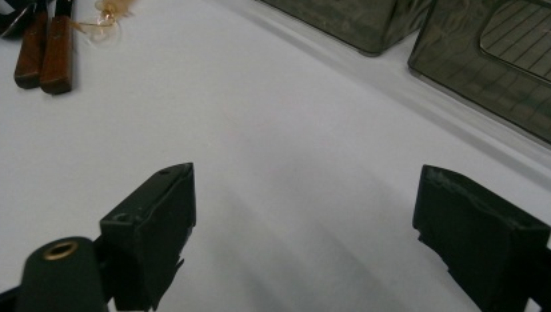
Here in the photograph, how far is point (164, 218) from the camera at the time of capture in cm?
7.1

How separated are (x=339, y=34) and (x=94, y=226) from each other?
0.670ft

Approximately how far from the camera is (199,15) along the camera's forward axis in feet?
0.842

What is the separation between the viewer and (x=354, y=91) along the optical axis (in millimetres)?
187

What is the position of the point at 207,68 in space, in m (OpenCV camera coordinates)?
(-0.048, -0.062, 0.206)

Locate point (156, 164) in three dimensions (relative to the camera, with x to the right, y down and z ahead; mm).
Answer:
(-63, 5, 153)

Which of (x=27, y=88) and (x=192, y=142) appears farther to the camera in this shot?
(x=27, y=88)

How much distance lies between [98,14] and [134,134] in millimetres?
170

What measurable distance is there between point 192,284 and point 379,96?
0.150 m

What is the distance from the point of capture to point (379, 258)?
0.120 metres

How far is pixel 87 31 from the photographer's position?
0.243 meters

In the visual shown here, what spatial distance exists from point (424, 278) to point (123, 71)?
0.725 feet

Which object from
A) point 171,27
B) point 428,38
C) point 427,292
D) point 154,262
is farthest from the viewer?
point 171,27

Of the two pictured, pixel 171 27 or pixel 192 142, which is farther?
pixel 171 27

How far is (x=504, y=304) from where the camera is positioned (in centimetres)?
6.5

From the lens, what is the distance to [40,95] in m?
0.192

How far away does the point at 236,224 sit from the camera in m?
0.131

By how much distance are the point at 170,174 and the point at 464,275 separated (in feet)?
0.273

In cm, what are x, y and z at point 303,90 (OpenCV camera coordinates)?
(1.8, -4.3, 19.0)

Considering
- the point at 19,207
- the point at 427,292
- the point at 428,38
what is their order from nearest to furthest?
the point at 427,292
the point at 19,207
the point at 428,38

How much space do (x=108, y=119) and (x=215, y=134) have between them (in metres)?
0.069

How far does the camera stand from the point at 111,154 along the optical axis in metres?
0.159

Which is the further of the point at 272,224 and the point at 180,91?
the point at 180,91
